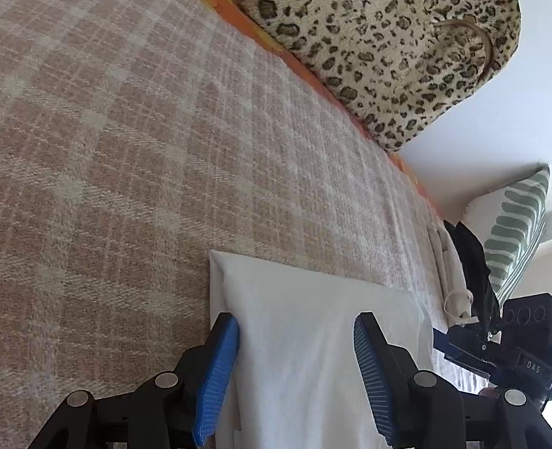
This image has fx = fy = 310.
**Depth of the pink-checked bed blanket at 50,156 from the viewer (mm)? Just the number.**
103

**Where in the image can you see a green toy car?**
No green toy car in this image.

